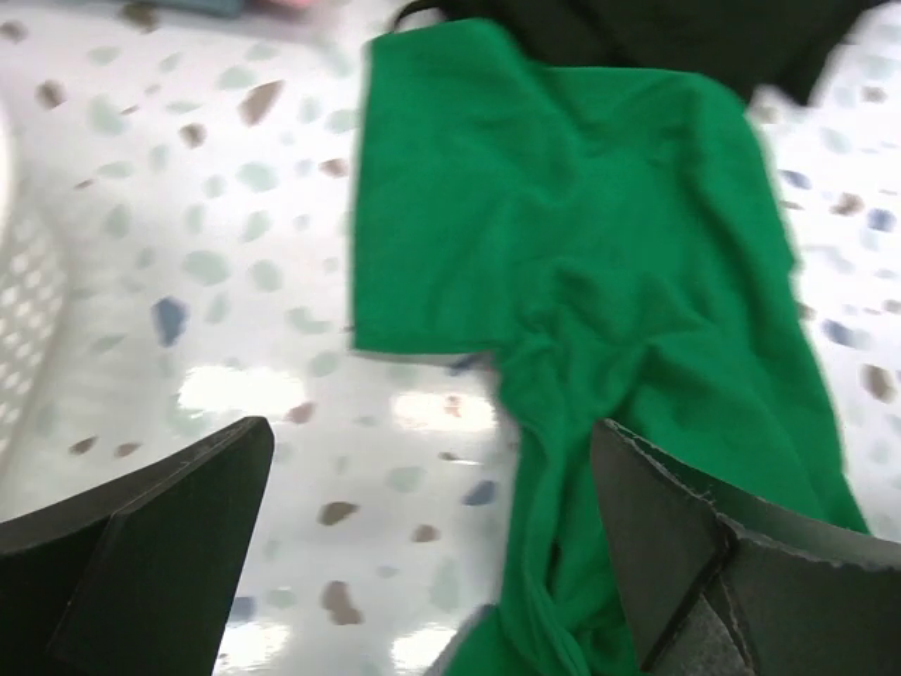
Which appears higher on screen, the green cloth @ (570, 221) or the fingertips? the green cloth @ (570, 221)
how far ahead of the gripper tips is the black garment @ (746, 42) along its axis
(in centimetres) 21.4 centimetres
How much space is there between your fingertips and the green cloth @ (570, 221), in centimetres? 16.6 centimetres
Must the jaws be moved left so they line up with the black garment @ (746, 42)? no
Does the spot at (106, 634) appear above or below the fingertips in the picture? below
